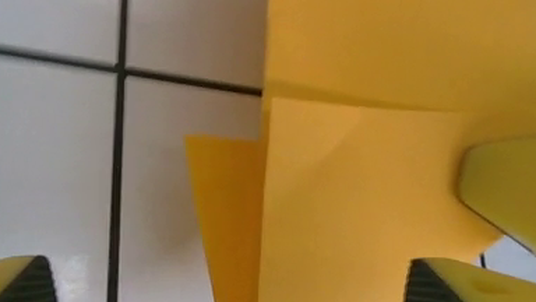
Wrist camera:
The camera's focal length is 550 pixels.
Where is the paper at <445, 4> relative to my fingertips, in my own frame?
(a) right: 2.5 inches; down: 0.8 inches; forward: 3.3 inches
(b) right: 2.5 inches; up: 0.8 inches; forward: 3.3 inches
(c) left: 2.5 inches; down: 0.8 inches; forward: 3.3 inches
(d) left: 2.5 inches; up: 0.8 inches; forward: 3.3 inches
b
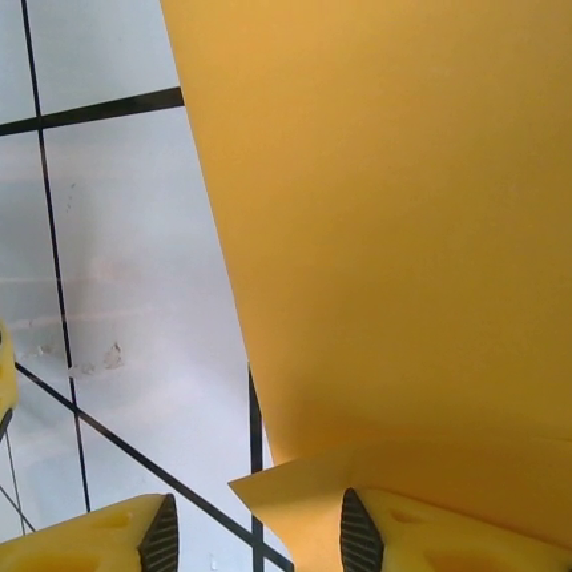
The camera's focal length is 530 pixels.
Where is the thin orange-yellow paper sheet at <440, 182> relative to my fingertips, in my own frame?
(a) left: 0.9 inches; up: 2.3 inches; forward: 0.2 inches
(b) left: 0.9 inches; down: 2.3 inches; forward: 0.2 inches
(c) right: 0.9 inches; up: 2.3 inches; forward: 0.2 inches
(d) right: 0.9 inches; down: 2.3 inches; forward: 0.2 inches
c
